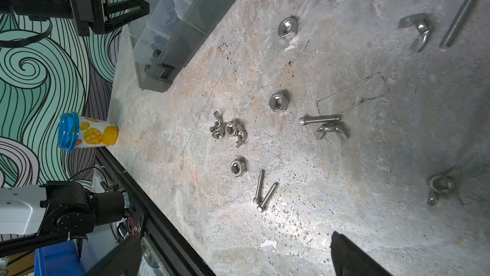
1. How far does the arm still need to advance before the fingertips are even with the screw near (257,199)?
4 inches
2. Which way is the screw near (257,199) from the gripper, left or right?
right
